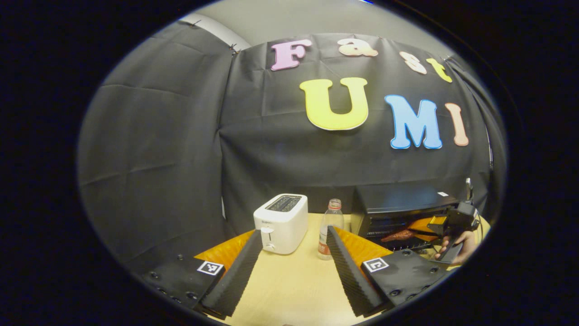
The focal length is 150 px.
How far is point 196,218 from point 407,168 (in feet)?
3.55

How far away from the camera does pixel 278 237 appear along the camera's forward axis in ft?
1.24

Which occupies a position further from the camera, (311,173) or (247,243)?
(311,173)

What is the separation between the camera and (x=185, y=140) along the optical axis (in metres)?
0.55

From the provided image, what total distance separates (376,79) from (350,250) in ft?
2.84

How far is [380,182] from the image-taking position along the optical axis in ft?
1.96

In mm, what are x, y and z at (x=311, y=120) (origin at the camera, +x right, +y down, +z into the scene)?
(106, -255, 664)

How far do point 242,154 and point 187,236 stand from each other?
59.6 cm

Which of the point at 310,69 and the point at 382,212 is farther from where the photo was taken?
the point at 310,69

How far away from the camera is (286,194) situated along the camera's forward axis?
578 millimetres

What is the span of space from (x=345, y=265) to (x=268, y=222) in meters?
0.34

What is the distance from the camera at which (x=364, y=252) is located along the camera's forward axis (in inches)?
3.15

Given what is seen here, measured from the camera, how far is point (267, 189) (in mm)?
782

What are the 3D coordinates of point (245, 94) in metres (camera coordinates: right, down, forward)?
(-0.269, -0.496, 0.756)

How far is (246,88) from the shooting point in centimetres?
75.6

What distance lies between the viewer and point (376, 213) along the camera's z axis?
29.3 cm

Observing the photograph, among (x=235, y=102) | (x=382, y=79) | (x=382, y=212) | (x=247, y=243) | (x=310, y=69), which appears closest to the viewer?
(x=247, y=243)

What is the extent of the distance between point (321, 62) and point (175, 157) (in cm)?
95.7

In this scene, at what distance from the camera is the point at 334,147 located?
0.65 m

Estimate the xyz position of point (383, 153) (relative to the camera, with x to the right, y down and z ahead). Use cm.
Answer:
(44.2, -7.1, 58.1)

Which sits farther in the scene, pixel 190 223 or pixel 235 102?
pixel 235 102

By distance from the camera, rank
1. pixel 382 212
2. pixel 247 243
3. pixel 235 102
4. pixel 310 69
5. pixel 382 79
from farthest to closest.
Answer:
pixel 235 102, pixel 310 69, pixel 382 79, pixel 382 212, pixel 247 243

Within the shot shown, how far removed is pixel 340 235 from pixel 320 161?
575 mm
